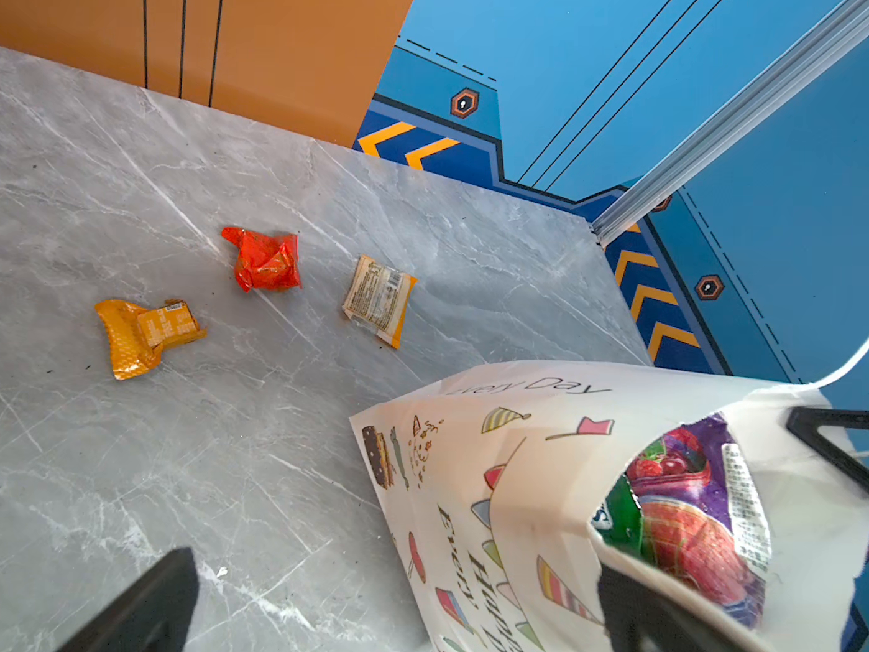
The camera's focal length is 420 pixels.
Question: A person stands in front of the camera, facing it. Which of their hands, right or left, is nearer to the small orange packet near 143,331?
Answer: right

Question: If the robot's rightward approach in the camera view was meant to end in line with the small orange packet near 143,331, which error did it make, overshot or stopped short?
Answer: overshot

